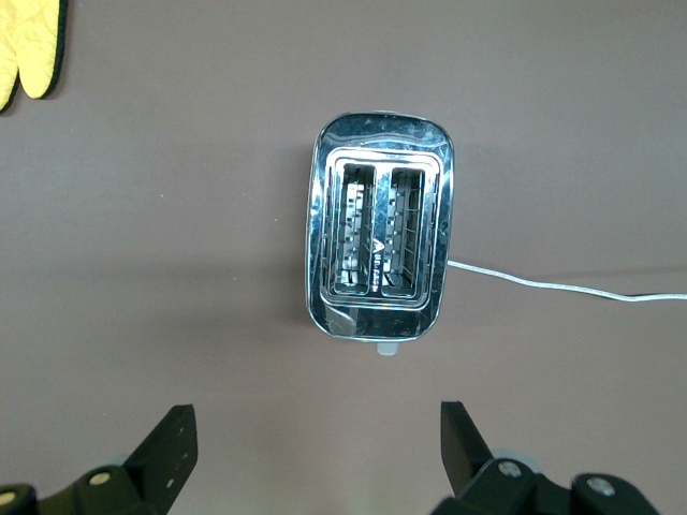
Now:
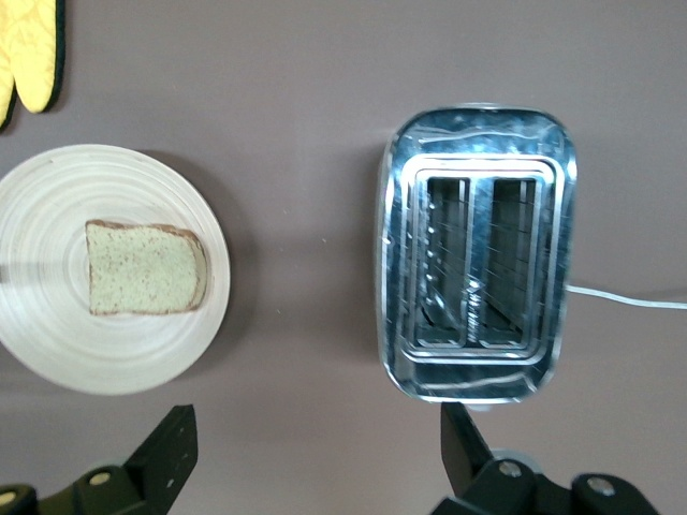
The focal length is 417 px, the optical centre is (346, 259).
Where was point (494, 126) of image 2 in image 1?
[394, 128]
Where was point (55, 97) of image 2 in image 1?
[52, 86]
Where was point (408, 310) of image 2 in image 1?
[327, 265]
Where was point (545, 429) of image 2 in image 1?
[455, 388]
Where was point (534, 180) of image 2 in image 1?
[423, 171]
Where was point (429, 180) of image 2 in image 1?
[345, 166]
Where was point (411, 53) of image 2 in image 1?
[353, 71]
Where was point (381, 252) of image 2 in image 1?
[308, 220]
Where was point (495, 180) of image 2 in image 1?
[394, 169]
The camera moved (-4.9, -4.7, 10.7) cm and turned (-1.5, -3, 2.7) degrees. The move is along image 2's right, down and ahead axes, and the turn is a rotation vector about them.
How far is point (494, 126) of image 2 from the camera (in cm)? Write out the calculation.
Match in image 1: (394, 128)
Lens distortion: small
Without the rotation = (394, 128) rotated by (1.5, 3, -2.7) degrees = (410, 112)
Parallax in x = 410 - 494 = -84 px
Pixels from centre = 410 - 346 = 64 px
Depth = (focal length · move right - pixels from centre · move ahead) / parallax = (417 · (-4.9) - 64 · 10.7) / (-84) = (-2043.3 - 684.8) / (-84) = -2728.1 / (-84) = 32.5 cm
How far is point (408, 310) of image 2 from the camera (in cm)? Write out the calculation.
Match in image 1: (327, 265)
Lens distortion: small
Without the rotation = (327, 265) rotated by (1.5, 3, -2.7) degrees = (349, 254)
Parallax in x = 349 - 408 = -59 px
Pixels from centre = 349 - 346 = 3 px
Depth = (focal length · move right - pixels from centre · move ahead) / parallax = (417 · (-4.9) - 3 · 10.7) / (-59) = (-2043.3 - 32.1) / (-59) = -2075.4 / (-59) = 35.2 cm
